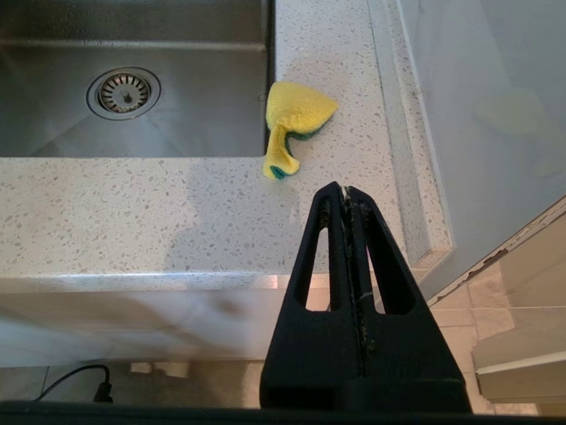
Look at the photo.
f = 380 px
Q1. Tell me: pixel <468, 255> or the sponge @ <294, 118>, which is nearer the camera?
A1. Pixel <468, 255>

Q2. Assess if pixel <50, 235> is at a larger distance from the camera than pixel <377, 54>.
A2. No

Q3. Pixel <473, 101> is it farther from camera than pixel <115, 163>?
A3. No

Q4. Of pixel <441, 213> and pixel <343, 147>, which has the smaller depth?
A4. Pixel <441, 213>

